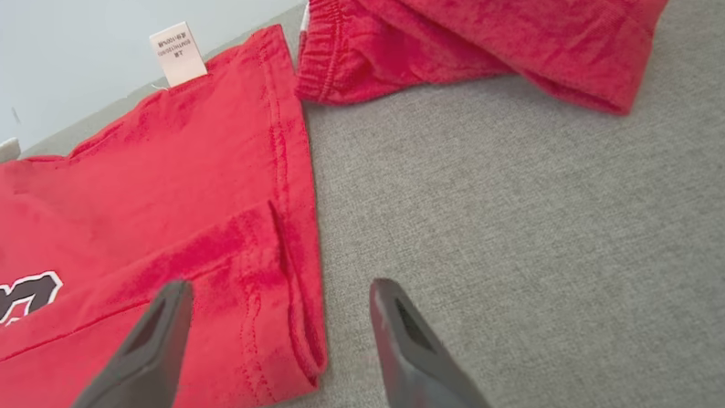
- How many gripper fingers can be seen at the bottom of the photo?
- Two gripper fingers can be seen.
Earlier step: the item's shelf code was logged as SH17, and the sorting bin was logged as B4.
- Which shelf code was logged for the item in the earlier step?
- Shelf code SH17
- Camera distance of point (383, 190) in inches? Answer in a sentence.
- Looking through the camera, point (383, 190) is about 7.2in away.
- Are the camera and the garment at pixel (122, 219) more than 20in apart? Yes or no?
- No
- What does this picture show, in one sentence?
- It shows a robot gripper's two fingers over red cloth items resting on a grey textured surface.
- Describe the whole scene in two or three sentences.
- Red fabric items lie on a grey, woven-looking surface, one folded at the left and another bunched at the top. The left one has a white tag at its upper edge and part of a black and white print. Two dark, blurry gripper fingers reach in from the bottom.
